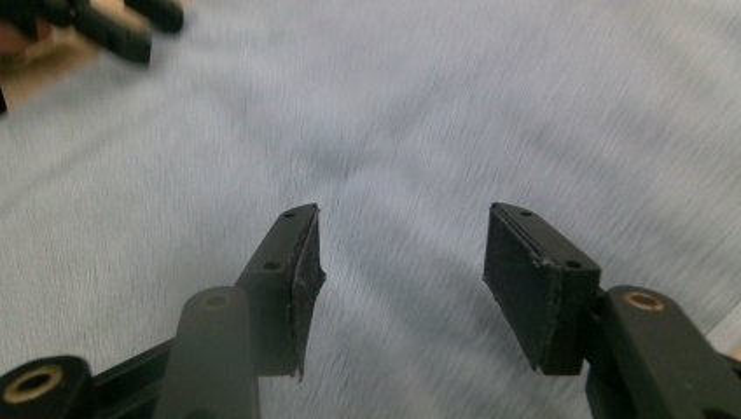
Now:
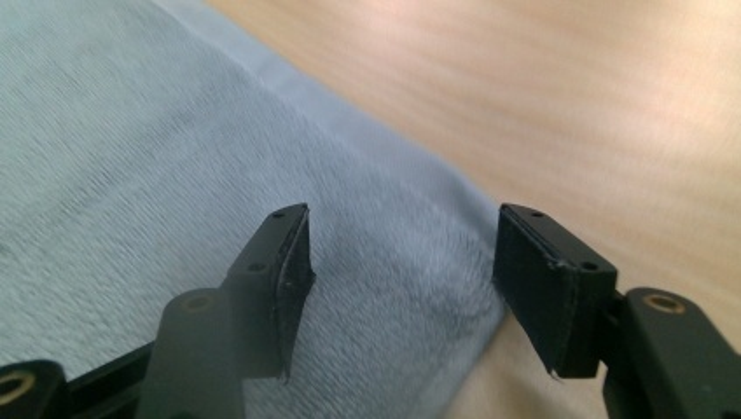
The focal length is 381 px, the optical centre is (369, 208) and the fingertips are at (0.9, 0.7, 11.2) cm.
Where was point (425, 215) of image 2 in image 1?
out of view
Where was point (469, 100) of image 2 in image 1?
out of view
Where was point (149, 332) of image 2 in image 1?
[613, 104]
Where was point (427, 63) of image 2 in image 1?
out of view
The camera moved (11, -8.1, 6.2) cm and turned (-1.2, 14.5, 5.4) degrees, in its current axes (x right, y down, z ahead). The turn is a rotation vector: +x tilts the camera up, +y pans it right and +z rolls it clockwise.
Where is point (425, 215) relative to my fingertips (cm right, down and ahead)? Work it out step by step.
In image 1: out of view, so can't triangulate
Estimated depth: about 10.8 cm
Right of the camera = (x - centre x) * depth / focal length = (425 - 369) * 10.8 / 381 = 1.6 cm
Down from the camera = (y - centre y) * depth / focal length = (215 - 208) * 10.8 / 381 = 0.2 cm
Offset = (right, down, depth) - fingertips = (1.6, 0.2, 10.8) - (0.9, 0.7, 11.2) = (0.7, -0.5, -0.4) cm
If I closed now, would that point be between the fingertips? yes
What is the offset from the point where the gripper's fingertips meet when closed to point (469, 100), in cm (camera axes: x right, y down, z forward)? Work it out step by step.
In image 1: out of view, so can't triangulate
Estimated depth: about 14.7 cm
Right of the camera = (x - centre x) * depth / focal length = (469 - 369) * 14.7 / 381 = 3.9 cm
Down from the camera = (y - centre y) * depth / focal length = (100 - 208) * 14.7 / 381 = -4.2 cm
Offset = (right, down, depth) - fingertips = (3.9, -4.2, 14.7) - (0.9, 0.7, 11.2) = (3.0, -4.9, 3.5) cm
If I closed now, would that point be between the fingertips? no
